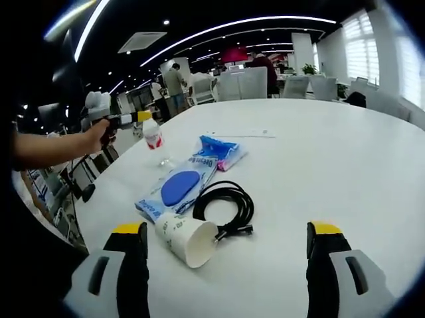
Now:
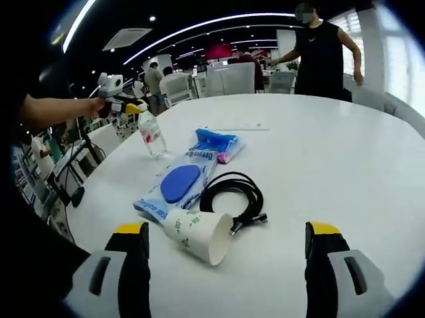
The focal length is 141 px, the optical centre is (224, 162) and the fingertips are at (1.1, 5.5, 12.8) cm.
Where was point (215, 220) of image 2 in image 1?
[194, 227]
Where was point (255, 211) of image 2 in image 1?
[243, 221]
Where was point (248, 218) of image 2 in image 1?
[234, 228]
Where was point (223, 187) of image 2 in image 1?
[217, 195]
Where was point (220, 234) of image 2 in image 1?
[201, 240]
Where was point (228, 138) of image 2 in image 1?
[229, 146]
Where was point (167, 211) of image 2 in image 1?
[163, 213]
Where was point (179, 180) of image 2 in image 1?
[178, 185]
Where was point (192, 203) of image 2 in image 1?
[186, 208]
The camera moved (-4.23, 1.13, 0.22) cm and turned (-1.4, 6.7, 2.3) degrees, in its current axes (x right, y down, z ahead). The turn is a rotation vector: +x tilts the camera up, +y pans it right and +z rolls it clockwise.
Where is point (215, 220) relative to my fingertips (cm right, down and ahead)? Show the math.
Same point in image 1: (194, 227)
Lens distortion: small
Without the rotation = (194, 227) rotated by (1.4, -6.7, -2.3) degrees = (179, 226)
Shift in x = 179 − 215 = -36 px
Pixels from centre = 179 − 224 = -45 px
Depth = (focal length × move right − pixels from centre × move ahead) ÷ shift = (141 × (-4.23) − (-45) × 0.22) ÷ (-36) = (-596.43 − (-9.9)) ÷ (-36) = -586.53 ÷ (-36) = 16.3 cm
Right of the camera ≈ -1.2 cm
Down from the camera ≈ 7.1 cm
Offset = (right, down, depth) − fingertips = (-1.2, 7.1, 16.3) − (1.1, 5.5, 12.8) = (-2.3, 1.6, 3.5) cm
Would closing now pinch that exact spot? no
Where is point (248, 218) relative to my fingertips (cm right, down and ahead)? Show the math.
Same point in image 1: (234, 228)
Lens distortion: small
Without the rotation = (234, 228) rotated by (1.4, -6.7, -2.3) degrees = (220, 224)
Shift in x = 220 − 248 = -28 px
Pixels from centre = 220 − 224 = -4 px
Depth = (focal length × move right − pixels from centre × move ahead) ÷ shift = (141 × (-4.23) − (-4) × 0.22) ÷ (-28) = (-596.43 − (-0.88)) ÷ (-28) = -595.55 ÷ (-28) = 21.3 cm
Right of the camera ≈ 3.9 cm
Down from the camera ≈ 9.0 cm
Offset = (right, down, depth) − fingertips = (3.9, 9.0, 21.3) − (1.1, 5.5, 12.8) = (2.8, 3.5, 8.5) cm
Would closing now pinch that exact spot? no
